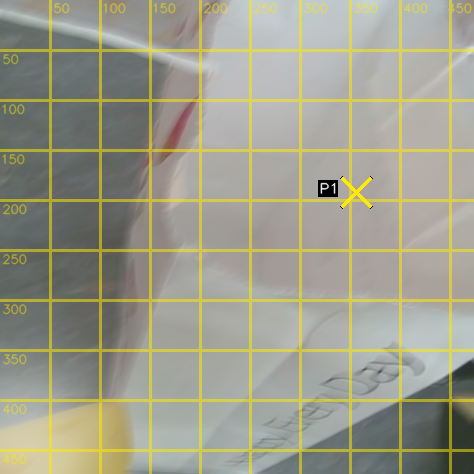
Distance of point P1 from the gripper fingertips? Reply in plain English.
That's about 20.4 cm.
